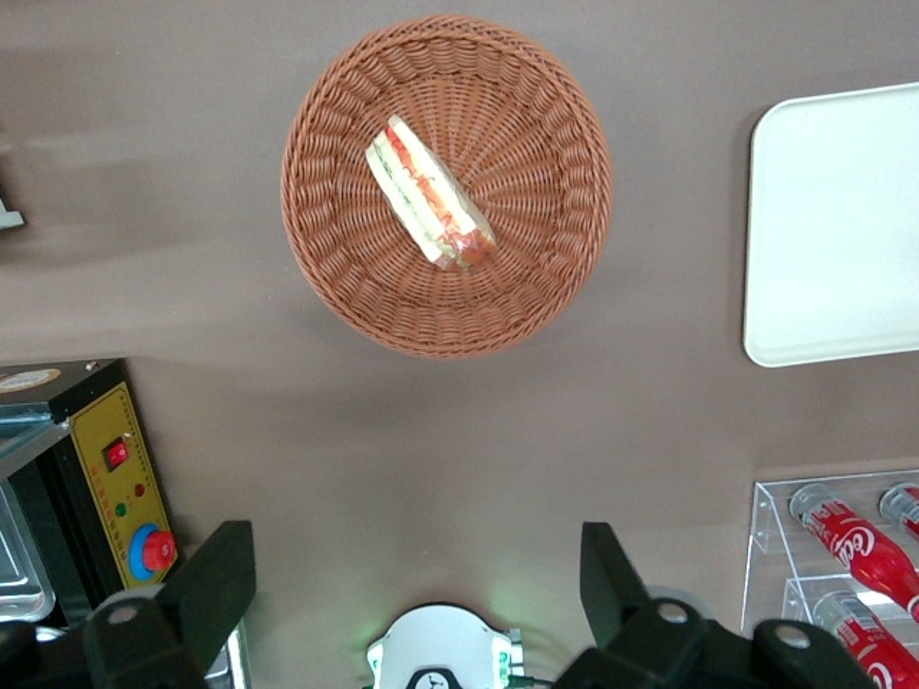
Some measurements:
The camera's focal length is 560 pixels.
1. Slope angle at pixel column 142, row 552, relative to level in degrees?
85°.
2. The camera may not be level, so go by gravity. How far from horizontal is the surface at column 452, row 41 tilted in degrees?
63°.
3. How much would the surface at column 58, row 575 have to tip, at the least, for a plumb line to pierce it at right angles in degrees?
1°.
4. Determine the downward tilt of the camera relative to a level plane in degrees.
71°.
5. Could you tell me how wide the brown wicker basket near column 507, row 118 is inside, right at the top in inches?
10.7in.
